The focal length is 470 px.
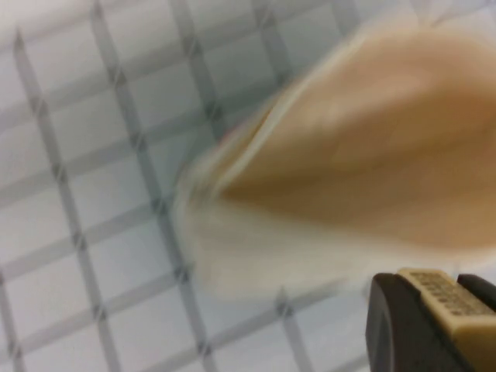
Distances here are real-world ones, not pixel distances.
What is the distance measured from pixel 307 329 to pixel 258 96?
145 mm

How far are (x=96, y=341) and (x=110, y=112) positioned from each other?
0.137m

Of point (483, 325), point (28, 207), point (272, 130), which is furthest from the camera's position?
point (28, 207)

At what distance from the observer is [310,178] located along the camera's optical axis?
0.251 m

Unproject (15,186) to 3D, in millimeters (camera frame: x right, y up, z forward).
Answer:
(-138, 4, 284)

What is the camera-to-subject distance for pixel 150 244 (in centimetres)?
27.9

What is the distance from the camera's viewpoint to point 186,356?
0.877 ft

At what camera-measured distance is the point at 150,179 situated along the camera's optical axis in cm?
28.6

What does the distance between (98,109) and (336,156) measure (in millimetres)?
150

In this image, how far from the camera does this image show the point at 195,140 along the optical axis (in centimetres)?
29.0

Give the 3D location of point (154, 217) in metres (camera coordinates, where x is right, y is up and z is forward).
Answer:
(-0.054, -0.016, 0.282)

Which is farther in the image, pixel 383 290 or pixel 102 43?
pixel 102 43

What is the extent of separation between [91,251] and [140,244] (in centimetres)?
2.9

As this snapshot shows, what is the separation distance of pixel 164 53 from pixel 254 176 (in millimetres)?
109

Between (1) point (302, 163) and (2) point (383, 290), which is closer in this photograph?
(2) point (383, 290)

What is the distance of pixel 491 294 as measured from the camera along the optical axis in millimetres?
98

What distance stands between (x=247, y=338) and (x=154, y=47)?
0.187 m

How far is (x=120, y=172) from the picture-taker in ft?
0.940

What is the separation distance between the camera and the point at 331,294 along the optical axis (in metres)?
0.278

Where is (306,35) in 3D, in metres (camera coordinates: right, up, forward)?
(0.040, 0.102, 0.305)

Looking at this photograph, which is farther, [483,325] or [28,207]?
[28,207]

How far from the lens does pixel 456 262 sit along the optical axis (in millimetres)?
252

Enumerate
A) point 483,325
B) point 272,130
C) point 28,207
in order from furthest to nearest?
point 28,207 → point 272,130 → point 483,325
